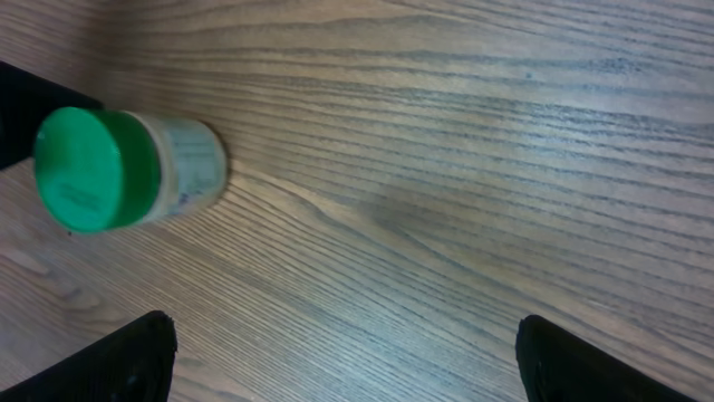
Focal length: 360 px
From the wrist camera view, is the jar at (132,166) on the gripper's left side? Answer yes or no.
Yes
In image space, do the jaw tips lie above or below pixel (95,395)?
Above
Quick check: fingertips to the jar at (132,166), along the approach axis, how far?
103 mm
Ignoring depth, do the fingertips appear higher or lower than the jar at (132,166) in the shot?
Lower
